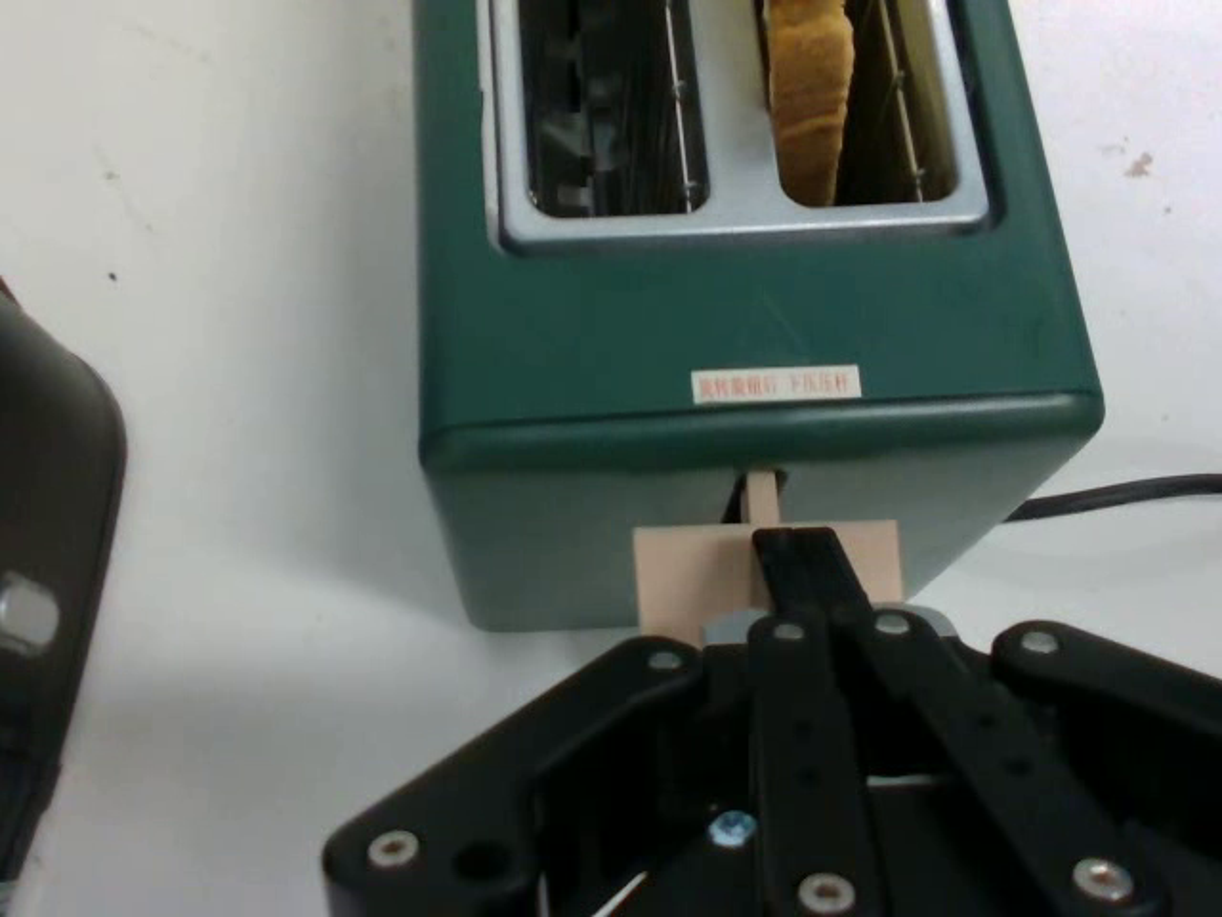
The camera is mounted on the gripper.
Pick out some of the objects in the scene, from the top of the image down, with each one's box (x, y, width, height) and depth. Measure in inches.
1. bread slice: [764, 0, 89, 206], 8.2 in
2. green toaster: [414, 0, 690, 630], 8.1 in
3. black plastic object: [0, 283, 126, 600], 12.4 in
4. black plastic object: [1006, 474, 216, 49], 14.1 in
5. black plastic object: [323, 529, 899, 388], 4.5 in

